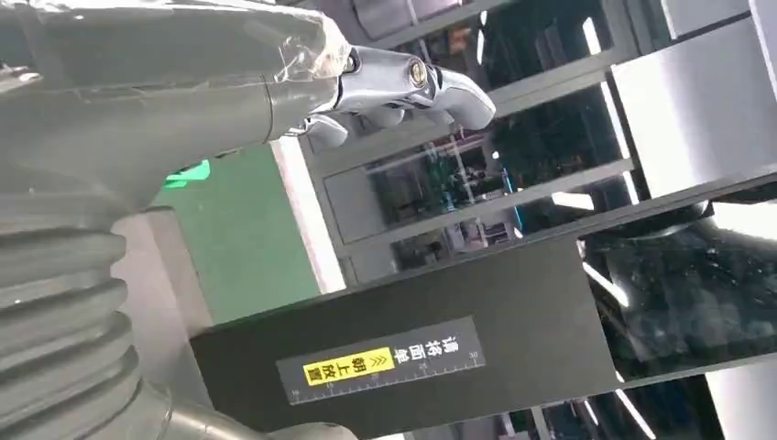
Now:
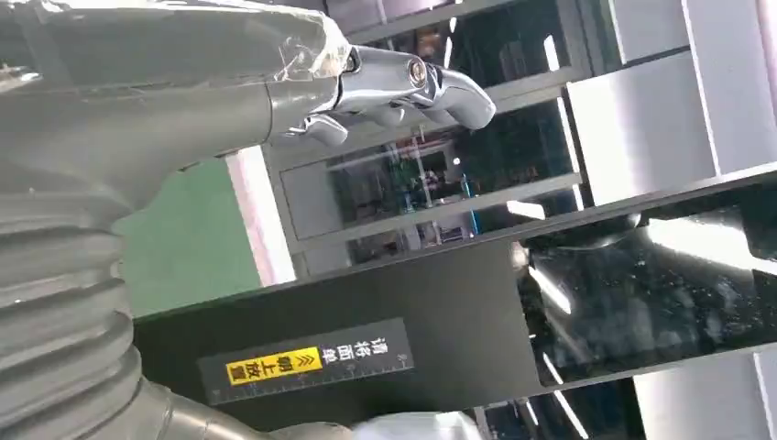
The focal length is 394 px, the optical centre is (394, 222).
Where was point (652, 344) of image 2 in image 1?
[741, 335]
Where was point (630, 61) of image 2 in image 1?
[682, 36]
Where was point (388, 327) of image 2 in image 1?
[457, 326]
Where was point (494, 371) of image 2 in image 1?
[568, 367]
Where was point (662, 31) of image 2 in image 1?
[717, 0]
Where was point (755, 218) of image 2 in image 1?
out of view
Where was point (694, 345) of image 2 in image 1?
out of view
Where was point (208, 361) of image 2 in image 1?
[286, 363]
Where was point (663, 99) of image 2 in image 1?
[721, 72]
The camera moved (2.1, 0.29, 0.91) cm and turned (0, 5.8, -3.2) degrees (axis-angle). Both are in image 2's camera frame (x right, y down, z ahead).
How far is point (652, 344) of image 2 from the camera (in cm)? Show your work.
In image 1: (741, 335)
Lens distortion: small
With the camera's turn undone = (741, 335) rotated by (0, -5.8, 3.2) degrees = (670, 343)
Disparity in x = 670 - 652 = 18 px
Pixels from centre = 670 - 394 = 276 px
Depth = (focal length * move right - pixels from centre * move ahead) / disparity = (394 * 2.1 - 276 * 0.91) / 18 = (827.4 - 251.16) / 18 = 576.24 / 18 = 32.0 cm
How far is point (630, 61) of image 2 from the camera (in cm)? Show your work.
In image 1: (682, 36)
Lens distortion: small
With the camera's turn undone = (682, 36) rotated by (0, -5.8, 3.2) degrees = (634, 62)
Disparity in x = 634 - 630 = 4 px, too small to triangulate
Depth ≈ 203.7 cm
